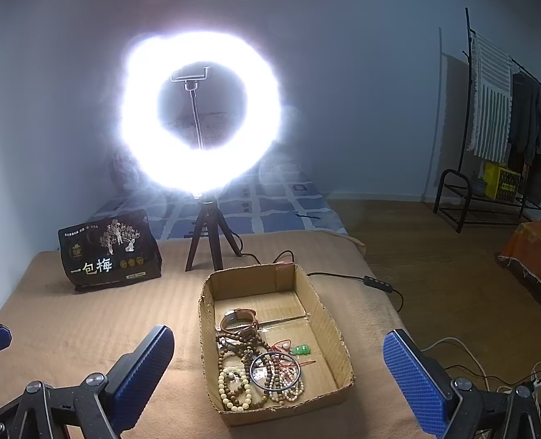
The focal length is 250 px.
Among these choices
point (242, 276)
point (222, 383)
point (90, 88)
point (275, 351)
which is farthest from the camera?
point (90, 88)

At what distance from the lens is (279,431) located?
0.750 ft

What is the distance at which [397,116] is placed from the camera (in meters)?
1.621

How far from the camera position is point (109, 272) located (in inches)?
18.33

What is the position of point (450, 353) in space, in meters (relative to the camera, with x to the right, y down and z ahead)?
(0.613, 0.430, 0.605)

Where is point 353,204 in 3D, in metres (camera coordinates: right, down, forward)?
(0.610, -0.118, 1.811)

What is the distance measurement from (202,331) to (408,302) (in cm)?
87.1

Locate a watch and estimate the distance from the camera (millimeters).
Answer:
(240, 317), 398 millimeters

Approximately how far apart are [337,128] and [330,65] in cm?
46.7

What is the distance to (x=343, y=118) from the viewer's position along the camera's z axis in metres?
1.641

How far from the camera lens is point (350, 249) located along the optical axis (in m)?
0.622

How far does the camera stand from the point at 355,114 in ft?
5.348

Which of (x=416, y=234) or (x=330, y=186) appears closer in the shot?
(x=416, y=234)

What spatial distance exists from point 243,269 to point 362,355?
0.251 metres

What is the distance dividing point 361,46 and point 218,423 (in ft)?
6.572

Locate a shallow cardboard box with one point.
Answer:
[328,317]

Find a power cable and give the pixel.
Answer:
(364, 279)

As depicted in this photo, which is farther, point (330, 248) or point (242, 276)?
point (330, 248)

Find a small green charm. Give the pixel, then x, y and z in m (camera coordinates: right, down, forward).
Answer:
(301, 350), at (0.047, 0.195, 0.339)

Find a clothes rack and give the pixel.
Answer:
[497, 124]

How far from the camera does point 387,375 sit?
0.958 ft

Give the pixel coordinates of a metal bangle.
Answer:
(275,373)

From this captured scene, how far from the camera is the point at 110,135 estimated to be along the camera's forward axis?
1.090 m
